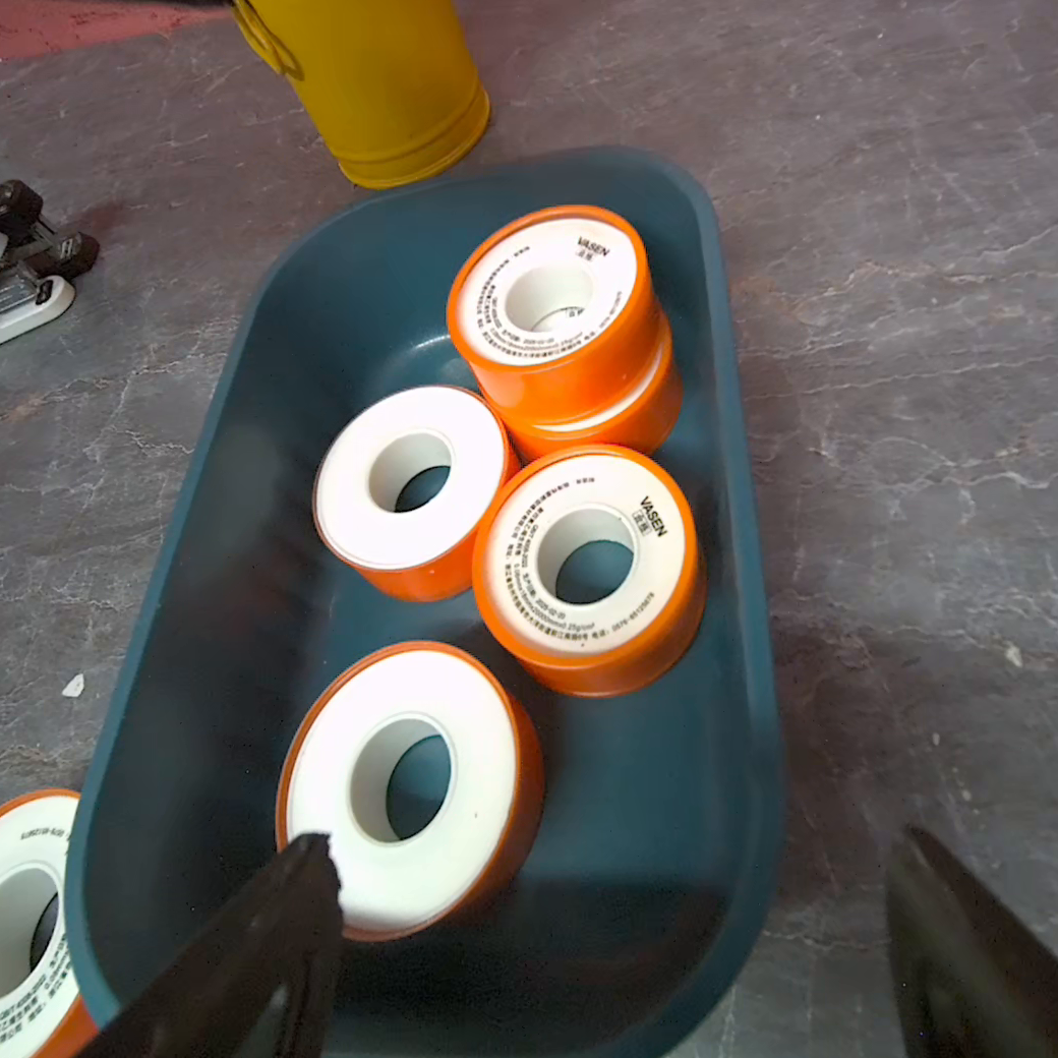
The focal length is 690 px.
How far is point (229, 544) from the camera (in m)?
0.212
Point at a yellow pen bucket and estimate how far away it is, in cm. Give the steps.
Location: (352, 23)
Endpoints: (290, 80), (456, 17)
Span in the image = sqrt((456 - 290)^2 + (80 - 17)^2) = 178 px
Physical span ≈ 8.5 cm
Distance = focal length * physical span / span in the image = 690 * 8.5 / 178 = 32.9 cm
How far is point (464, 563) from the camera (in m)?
0.225
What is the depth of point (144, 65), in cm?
51.9
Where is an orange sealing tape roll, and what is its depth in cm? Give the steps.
Location: (596, 493)
Endpoints: (558, 452), (616, 694)
Span in the image = sqrt((616 - 558)^2 + (694 - 452)^2) = 249 px
Physical span ≈ 7.3 cm
Distance = focal length * physical span / span in the image = 690 * 7.3 / 249 = 20.2 cm
